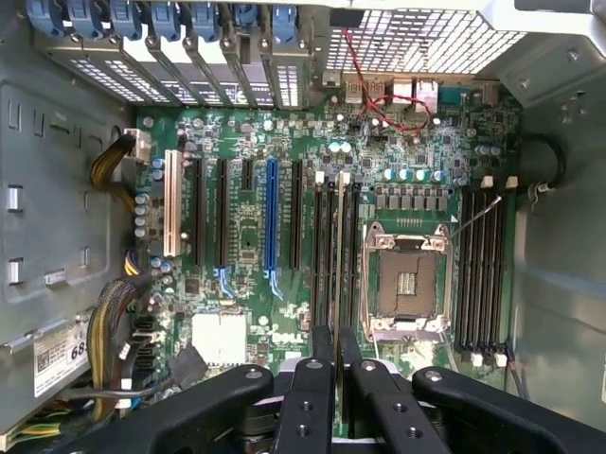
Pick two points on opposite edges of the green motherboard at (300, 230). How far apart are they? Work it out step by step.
Actual size ≈ 26.8 cm
Edges: (137, 224), (461, 236)
Size in the image = √((461 − 137)² + (236 − 224)²) = 324 px
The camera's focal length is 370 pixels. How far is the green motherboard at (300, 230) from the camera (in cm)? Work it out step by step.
Depth = focal length × actual size ÷ size in the image = 370 × 26.8 ÷ 324 = 30.6 cm
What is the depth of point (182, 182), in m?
0.31
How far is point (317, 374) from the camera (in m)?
0.10
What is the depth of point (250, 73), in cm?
23.2
